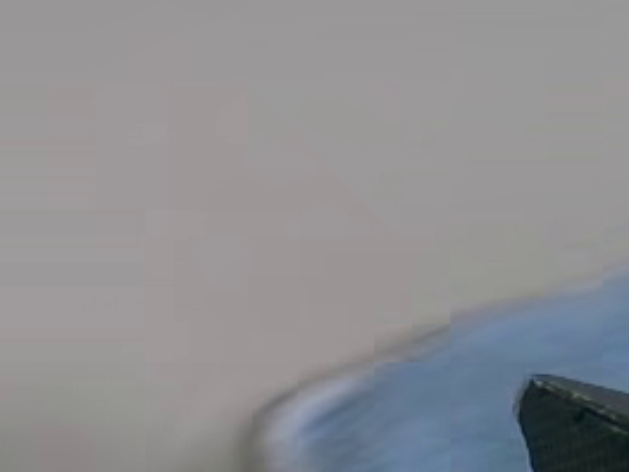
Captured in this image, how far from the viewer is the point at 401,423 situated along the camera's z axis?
0.162 meters

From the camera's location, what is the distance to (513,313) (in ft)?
0.615

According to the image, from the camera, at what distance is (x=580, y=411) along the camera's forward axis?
0.311 feet

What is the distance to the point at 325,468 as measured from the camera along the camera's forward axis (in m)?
0.155

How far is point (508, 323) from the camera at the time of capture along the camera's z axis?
0.185 metres
